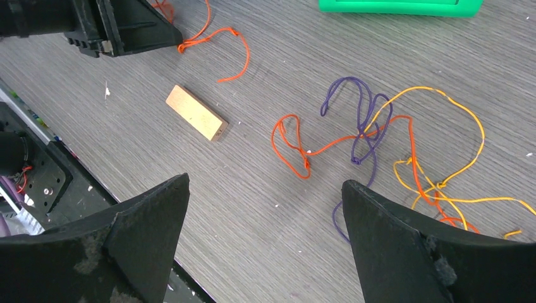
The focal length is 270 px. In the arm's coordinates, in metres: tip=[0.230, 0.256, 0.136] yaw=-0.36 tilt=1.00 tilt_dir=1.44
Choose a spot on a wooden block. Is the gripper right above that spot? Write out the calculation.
Wooden block: pixel (207, 122)
Spot straight below the gripper: (309, 179)
Error right in the image ~ -0.104 m
Error up in the image ~ 0.059 m
Image right, in the arm's axes = (cos(yaw), sin(yaw)) = (cos(-0.36), sin(-0.36)) = (0.936, -0.352)
Image up, in the arm's axes = (-sin(yaw), cos(yaw)) = (0.352, 0.936)
Move = error right * image right + error up * image up = -0.104 * (0.936, -0.352) + 0.059 * (0.352, 0.936) = (-0.077, 0.092) m
Goal = tip + move = (0.230, 0.256) + (-0.077, 0.092) = (0.153, 0.348) m
Length of the move = sqrt((-0.077)**2 + 0.092**2) = 0.120 m
Lined up (within 0.02 m)? 0.120 >= 0.02, so no
